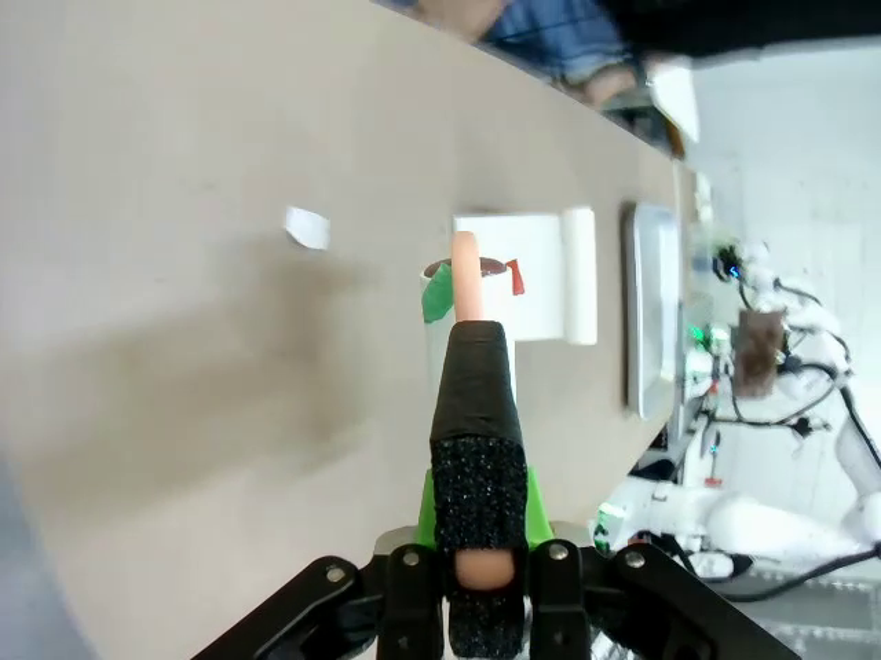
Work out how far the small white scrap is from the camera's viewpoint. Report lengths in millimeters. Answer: approximately 285 millimetres
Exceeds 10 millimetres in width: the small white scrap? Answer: yes
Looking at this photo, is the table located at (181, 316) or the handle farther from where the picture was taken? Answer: the table
